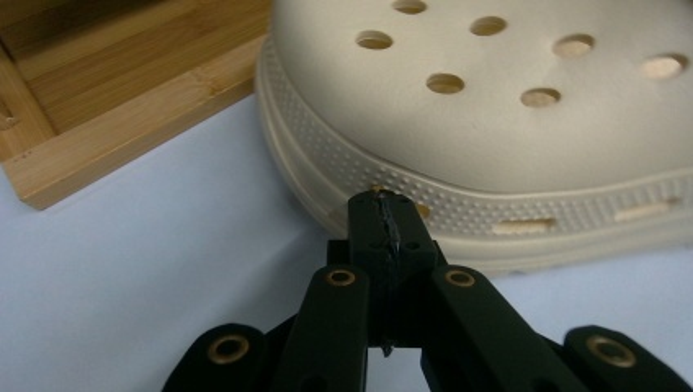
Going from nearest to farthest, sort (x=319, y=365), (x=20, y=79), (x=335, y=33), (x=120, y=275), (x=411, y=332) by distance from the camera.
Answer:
(x=319, y=365), (x=411, y=332), (x=335, y=33), (x=120, y=275), (x=20, y=79)

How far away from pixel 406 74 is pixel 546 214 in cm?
5.1

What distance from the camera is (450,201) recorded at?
9.1 cm

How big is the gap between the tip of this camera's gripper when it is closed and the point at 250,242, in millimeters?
51

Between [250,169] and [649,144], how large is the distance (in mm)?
135

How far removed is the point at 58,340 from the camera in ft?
0.381

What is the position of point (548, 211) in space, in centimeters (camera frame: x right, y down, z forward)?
(5.2, 0.4, 9.1)

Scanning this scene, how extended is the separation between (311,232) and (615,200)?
10.1cm

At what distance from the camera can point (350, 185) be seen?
10.0cm

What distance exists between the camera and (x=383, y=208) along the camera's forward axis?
0.089 m

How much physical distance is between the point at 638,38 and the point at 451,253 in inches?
3.39

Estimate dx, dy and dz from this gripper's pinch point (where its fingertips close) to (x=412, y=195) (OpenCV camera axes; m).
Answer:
(0.008, -0.008, -0.020)

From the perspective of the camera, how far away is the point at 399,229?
0.265ft

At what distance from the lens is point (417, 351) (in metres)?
0.117

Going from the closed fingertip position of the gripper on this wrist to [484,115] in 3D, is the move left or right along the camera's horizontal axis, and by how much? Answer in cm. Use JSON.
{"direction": "right", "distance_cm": 2.7}

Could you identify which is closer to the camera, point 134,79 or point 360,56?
point 360,56

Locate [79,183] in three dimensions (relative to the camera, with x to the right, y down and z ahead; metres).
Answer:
(-0.104, -0.005, 0.137)

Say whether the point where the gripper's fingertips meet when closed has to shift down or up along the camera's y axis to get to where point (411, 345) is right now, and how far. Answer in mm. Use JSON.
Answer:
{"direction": "down", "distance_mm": 26}

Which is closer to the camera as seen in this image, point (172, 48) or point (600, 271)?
point (600, 271)

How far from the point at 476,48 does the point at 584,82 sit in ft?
0.116

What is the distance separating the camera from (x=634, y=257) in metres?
0.140

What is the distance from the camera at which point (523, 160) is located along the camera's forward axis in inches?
3.99

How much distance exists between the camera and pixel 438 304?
67mm

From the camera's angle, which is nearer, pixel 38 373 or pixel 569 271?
pixel 38 373

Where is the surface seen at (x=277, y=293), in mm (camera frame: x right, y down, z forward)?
(-25, 35, 127)

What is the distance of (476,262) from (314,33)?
0.081 m

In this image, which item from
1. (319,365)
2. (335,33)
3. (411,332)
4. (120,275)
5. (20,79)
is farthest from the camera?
(20,79)
